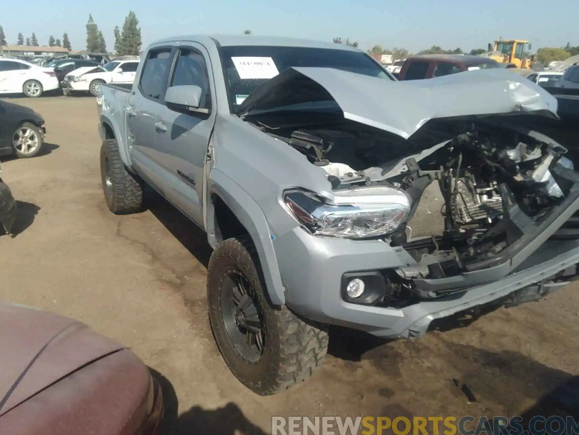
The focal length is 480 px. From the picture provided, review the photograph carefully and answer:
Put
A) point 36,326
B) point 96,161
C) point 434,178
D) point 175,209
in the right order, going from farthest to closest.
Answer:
point 96,161
point 175,209
point 434,178
point 36,326

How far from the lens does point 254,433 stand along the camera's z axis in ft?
8.46

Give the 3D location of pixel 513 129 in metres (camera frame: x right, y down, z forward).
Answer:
(1.26, -0.49, 2.72)

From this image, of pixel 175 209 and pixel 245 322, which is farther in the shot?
pixel 175 209

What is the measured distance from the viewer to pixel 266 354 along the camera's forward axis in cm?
261

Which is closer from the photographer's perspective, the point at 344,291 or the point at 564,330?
the point at 344,291

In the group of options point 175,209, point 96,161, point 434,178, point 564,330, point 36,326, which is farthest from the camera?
point 96,161

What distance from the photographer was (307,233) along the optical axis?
222 cm

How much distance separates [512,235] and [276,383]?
1.46 meters

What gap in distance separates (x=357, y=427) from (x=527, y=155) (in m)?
1.75

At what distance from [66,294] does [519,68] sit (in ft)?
86.4

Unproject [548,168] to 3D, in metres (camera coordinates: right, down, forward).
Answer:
(1.44, -0.28, 2.70)

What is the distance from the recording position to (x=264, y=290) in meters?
2.51

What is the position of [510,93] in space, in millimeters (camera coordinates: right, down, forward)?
(1143, -639, 2497)

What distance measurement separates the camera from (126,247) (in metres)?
4.88

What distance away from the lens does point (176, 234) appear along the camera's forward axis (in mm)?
5239

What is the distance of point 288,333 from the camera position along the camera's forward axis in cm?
247

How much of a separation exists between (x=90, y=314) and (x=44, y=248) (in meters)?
1.53

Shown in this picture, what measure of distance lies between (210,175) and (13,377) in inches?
65.4

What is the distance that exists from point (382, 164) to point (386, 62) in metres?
32.3

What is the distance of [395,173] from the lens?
97.6 inches

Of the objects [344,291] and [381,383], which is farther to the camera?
[381,383]

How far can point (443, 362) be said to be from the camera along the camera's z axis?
318 centimetres
